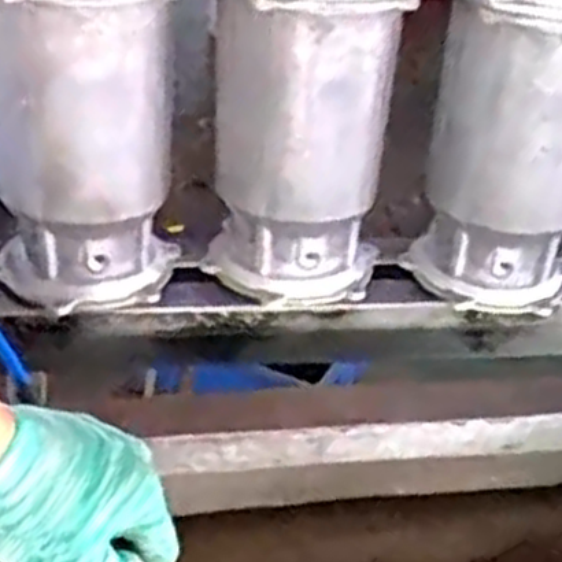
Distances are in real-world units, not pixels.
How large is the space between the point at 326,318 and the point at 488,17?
0.796 ft

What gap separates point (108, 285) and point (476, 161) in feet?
0.913

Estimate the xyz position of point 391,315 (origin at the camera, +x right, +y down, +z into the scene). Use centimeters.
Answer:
(8.6, 2.7, 81.5)

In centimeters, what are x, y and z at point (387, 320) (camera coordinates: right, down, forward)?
(8.2, 3.0, 80.9)

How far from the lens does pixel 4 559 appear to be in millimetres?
510

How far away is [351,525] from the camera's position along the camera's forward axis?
0.735 m

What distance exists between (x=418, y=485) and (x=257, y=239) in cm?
21.7

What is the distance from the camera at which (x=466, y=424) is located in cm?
71.0

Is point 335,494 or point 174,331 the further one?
point 174,331

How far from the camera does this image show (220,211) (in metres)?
0.993

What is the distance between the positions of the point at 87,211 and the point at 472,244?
28.9cm

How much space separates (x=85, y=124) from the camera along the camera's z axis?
27.38 inches

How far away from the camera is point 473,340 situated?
832 millimetres

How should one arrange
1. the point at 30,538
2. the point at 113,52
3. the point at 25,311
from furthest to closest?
the point at 25,311, the point at 113,52, the point at 30,538

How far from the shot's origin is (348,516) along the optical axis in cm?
73.5

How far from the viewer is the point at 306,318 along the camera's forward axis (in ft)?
2.601

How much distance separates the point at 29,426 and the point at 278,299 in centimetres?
29.0

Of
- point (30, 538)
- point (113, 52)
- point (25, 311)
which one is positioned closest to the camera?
point (30, 538)

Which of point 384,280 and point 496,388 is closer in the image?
point 496,388

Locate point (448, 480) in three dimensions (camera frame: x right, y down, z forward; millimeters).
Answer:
(119, 141, 733)

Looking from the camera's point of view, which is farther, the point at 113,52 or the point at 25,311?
the point at 25,311

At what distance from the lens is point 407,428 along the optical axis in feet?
2.315

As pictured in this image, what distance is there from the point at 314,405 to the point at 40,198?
0.232 m
